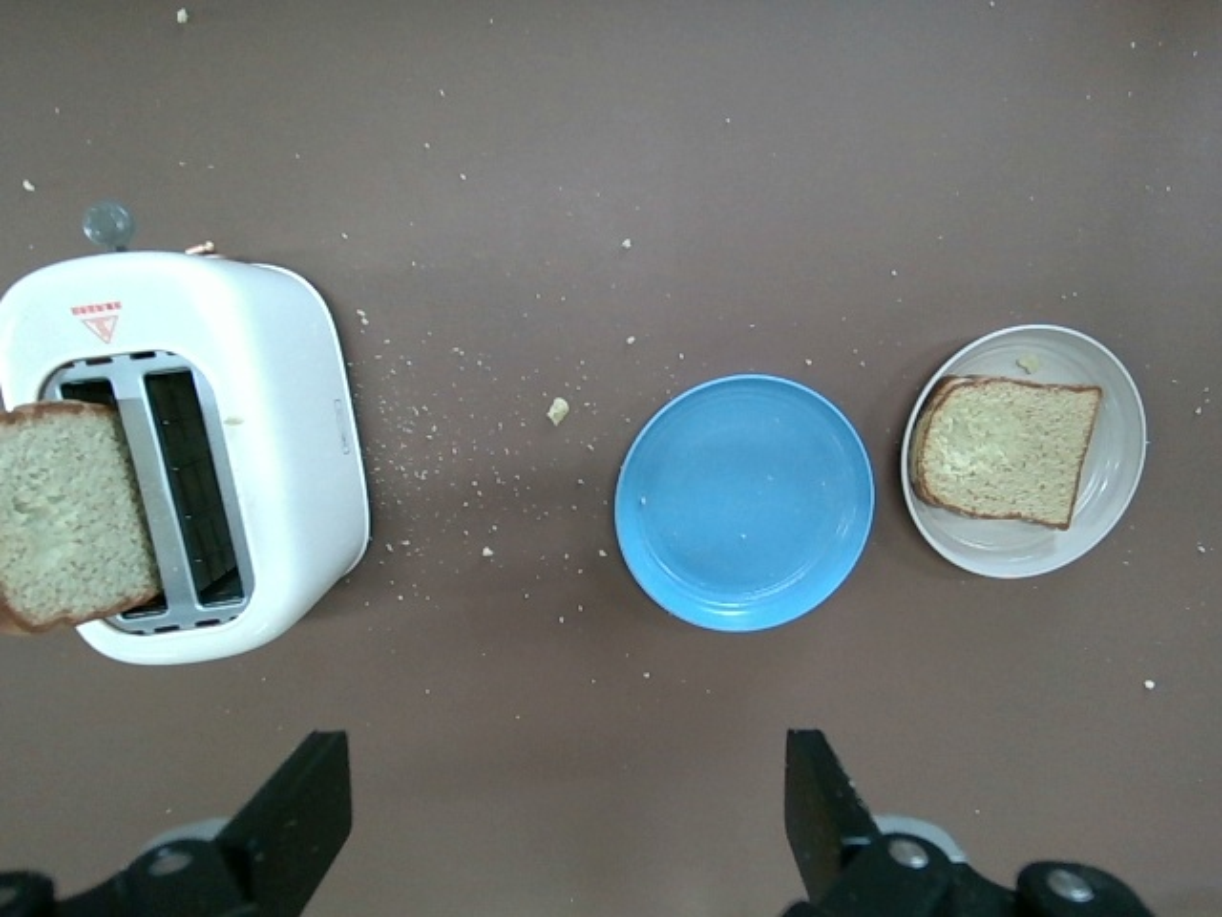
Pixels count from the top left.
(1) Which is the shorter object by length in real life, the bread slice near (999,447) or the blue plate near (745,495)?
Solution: bread slice
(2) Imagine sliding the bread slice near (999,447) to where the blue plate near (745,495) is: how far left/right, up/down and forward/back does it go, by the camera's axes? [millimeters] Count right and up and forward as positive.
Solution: -195, -37, +7
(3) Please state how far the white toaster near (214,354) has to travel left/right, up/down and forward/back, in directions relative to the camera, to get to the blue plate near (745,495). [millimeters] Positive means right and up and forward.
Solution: +305, -80, +197
